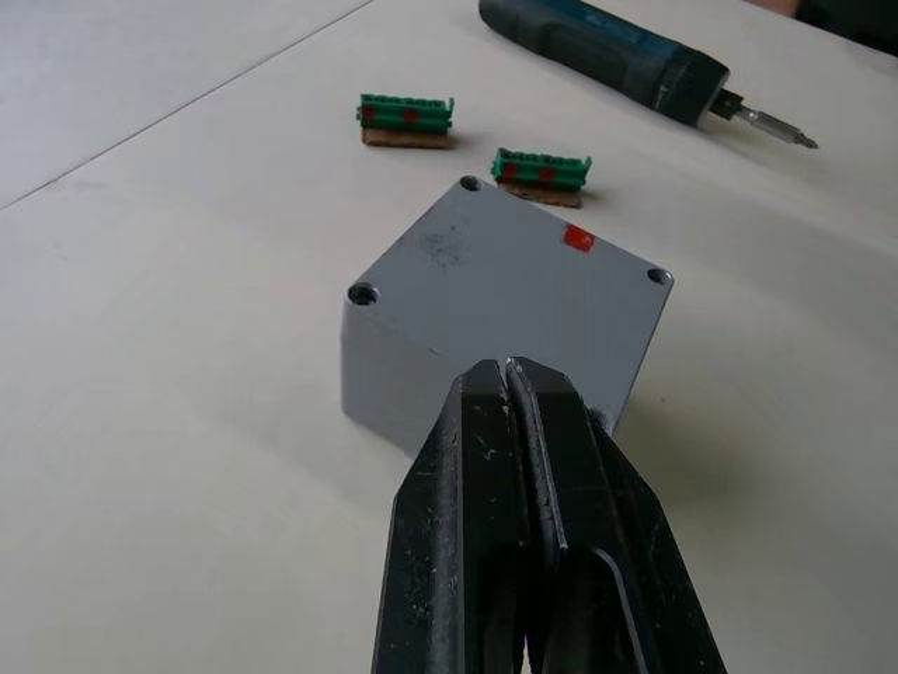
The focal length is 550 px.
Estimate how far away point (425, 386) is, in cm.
14.5
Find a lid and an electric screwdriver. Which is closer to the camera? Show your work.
Lid: at (511, 267), depth: about 15.9 cm
Electric screwdriver: at (618, 55), depth: about 33.2 cm
Comparison: 15.9 < 33.2
Closer to the camera: lid
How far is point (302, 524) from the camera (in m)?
0.15
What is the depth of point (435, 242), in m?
0.16
